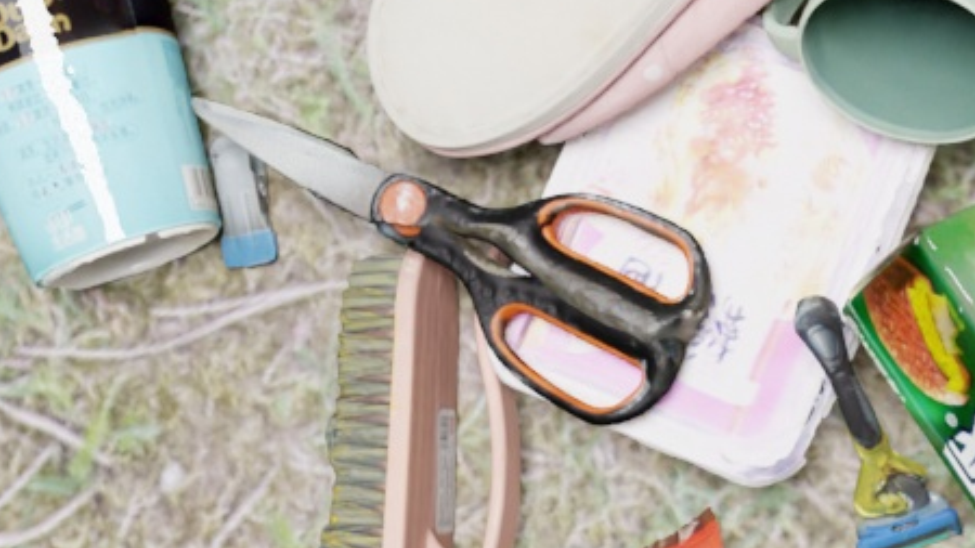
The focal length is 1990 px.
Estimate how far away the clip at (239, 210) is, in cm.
85.0
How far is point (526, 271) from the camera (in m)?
0.759
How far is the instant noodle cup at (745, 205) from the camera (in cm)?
79.6
